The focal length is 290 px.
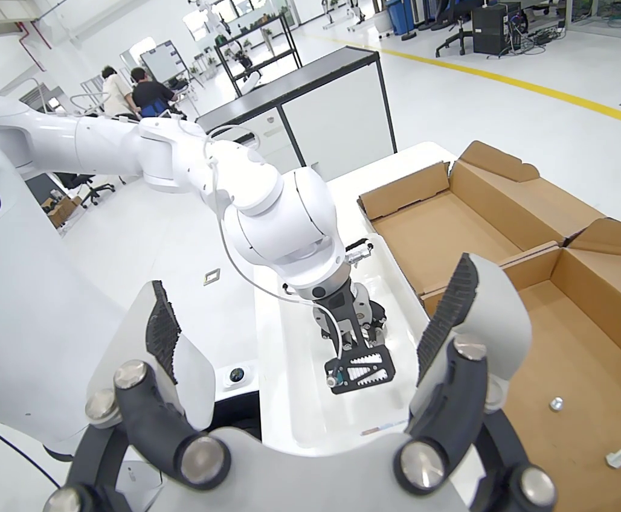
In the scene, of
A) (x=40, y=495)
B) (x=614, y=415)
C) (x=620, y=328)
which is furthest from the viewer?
(x=40, y=495)

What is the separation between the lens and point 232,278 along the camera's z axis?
72.94 inches

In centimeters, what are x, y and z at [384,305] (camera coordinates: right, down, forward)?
(12.4, 8.9, 50.8)

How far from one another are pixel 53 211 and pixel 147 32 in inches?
140.58

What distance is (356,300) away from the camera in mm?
356

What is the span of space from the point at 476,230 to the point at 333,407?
0.418 m

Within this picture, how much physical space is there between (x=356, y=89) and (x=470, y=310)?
1.114 metres

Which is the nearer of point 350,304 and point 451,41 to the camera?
point 350,304

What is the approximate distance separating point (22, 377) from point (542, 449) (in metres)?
0.608

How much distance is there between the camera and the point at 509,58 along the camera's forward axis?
110.05 inches

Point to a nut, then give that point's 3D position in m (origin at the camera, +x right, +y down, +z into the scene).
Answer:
[556, 403], at (0.288, 0.174, 0.314)

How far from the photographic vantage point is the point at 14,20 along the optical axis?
4482mm

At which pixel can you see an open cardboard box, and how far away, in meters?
(458, 217), 0.593 meters

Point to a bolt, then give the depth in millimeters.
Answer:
(618, 457), 256 millimeters

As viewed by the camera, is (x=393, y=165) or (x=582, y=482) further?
(x=393, y=165)

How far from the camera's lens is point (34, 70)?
5083 millimetres

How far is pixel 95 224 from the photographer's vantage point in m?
3.890

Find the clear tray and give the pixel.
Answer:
(318, 403)

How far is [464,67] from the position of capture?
10.030ft

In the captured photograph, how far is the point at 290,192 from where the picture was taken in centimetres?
27.3

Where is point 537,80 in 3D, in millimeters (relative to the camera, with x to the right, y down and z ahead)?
(1862, -1454, 2273)
